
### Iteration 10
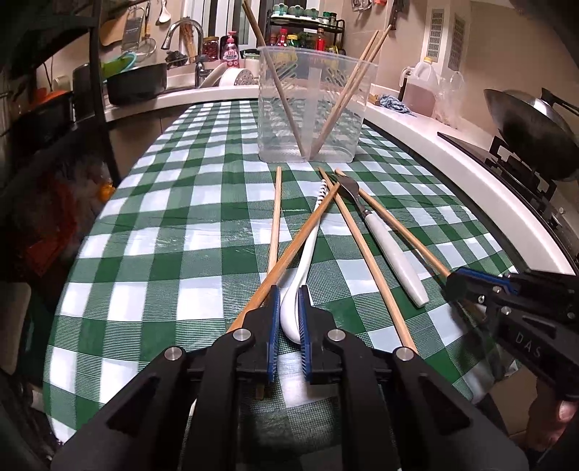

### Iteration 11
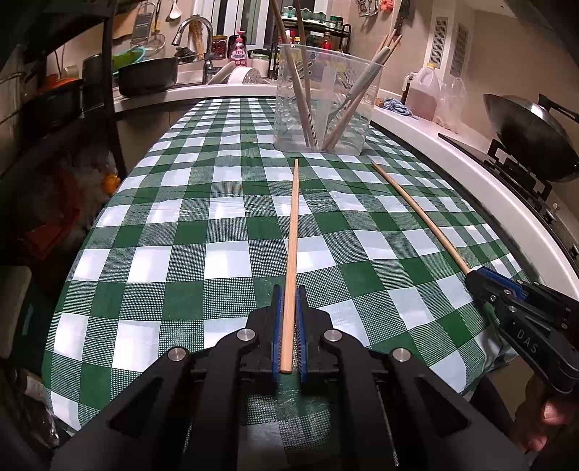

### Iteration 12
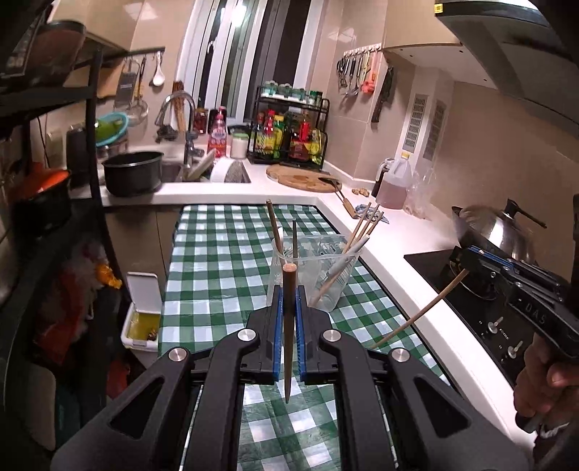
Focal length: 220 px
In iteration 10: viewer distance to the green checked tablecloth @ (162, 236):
7 in
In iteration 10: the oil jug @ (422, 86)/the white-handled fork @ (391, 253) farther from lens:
The oil jug
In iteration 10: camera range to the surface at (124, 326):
4 in
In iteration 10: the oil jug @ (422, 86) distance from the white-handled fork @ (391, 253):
32 in
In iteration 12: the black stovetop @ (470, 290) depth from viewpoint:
18 in
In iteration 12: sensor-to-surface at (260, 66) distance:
41 in
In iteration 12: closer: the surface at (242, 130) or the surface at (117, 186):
The surface at (117, 186)
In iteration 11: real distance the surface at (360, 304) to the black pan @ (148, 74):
30 in
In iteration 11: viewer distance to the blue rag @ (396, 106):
21 in
